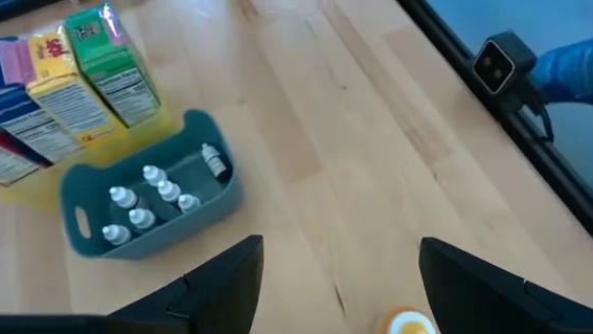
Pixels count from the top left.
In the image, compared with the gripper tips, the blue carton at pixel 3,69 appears higher.
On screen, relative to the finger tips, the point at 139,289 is lower.
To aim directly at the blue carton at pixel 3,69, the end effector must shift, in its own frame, up.
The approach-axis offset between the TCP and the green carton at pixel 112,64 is 20.0 centimetres.
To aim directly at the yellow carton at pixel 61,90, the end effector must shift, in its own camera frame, up.
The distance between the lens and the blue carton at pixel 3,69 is 27.0 centimetres.
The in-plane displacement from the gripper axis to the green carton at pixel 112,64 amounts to 17.4 centimetres to the left and 6.0 centimetres up.
